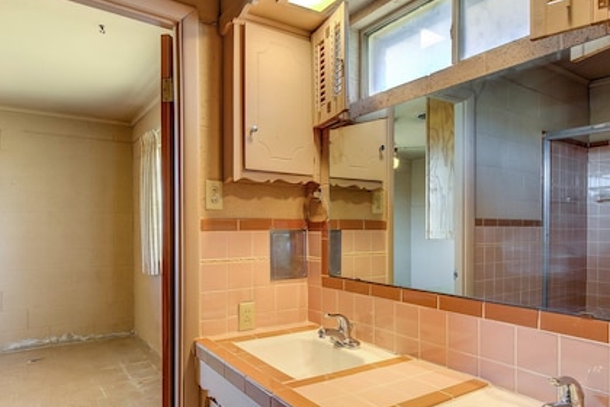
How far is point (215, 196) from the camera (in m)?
1.682
